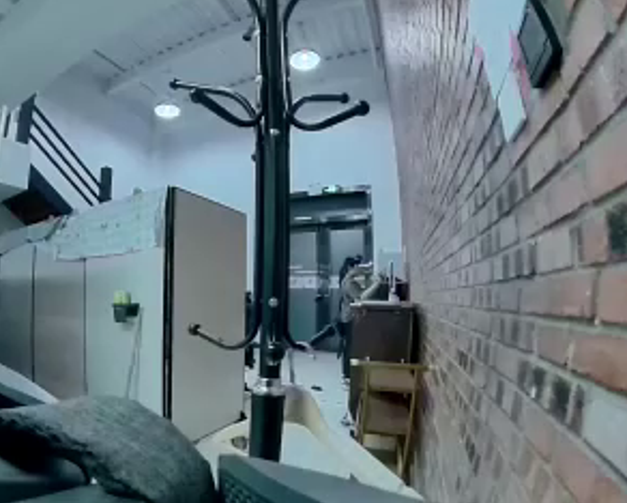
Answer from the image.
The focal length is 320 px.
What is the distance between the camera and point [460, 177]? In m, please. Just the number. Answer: 0.99
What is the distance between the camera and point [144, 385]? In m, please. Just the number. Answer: 1.67
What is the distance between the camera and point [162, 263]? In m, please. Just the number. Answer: 1.75
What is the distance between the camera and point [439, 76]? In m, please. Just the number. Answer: 1.09
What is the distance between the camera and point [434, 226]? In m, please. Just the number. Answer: 1.59
